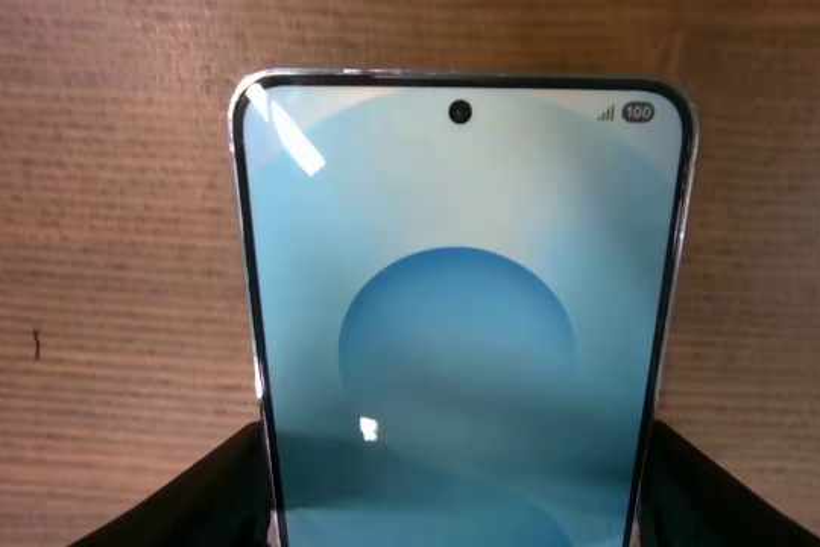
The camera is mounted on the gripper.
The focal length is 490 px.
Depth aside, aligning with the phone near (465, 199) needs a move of 0.1 in to the right and 1.9 in up.
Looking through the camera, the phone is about 3.0 in away.
